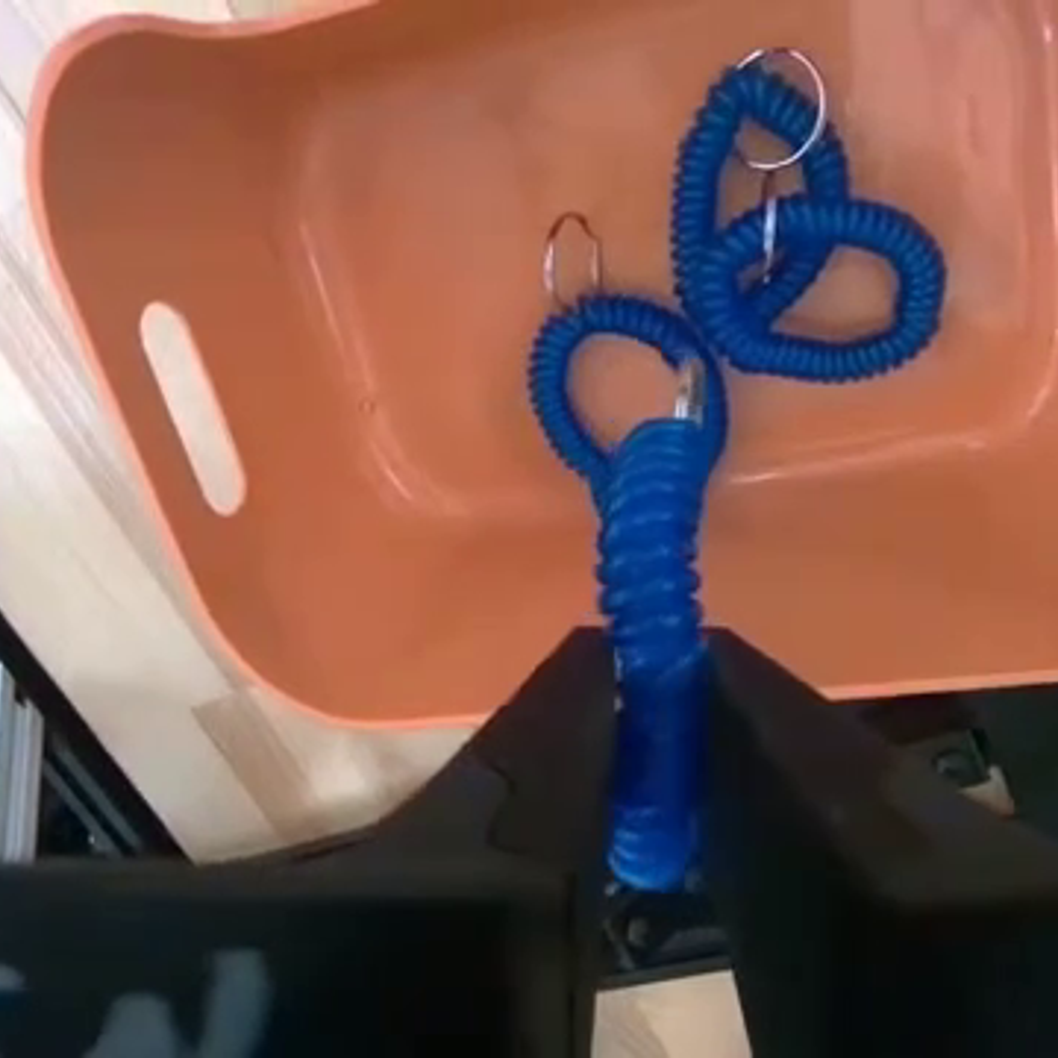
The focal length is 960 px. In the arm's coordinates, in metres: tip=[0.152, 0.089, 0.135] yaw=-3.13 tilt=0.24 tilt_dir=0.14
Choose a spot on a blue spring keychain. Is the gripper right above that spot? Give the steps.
Blue spring keychain: pixel (639, 530)
Going straight down, the gripper lands at: (658, 691)
Gap right in the picture: about -0.003 m
Gap up in the picture: about 0.019 m
Picture right, in the arm's axes = (cos(yaw), sin(yaw)) = (cos(-3.13), sin(-3.13)) = (-1.000, -0.012)
Picture up, in the arm's axes = (-sin(yaw), cos(yaw)) = (0.012, -1.000)
Move = gap right * picture right + gap up * picture up = -0.003 * (-1.000, -0.012) + 0.019 * (0.012, -1.000) = (0.003, -0.019) m
Target = tip + move = (0.152, 0.089) + (0.003, -0.019) = (0.155, 0.070) m
Distance to move = sqrt(0.003^2 + (-0.019)^2) = 0.019 m
Lined up (within 0.02 m)? 0.019 < 0.02, so yes
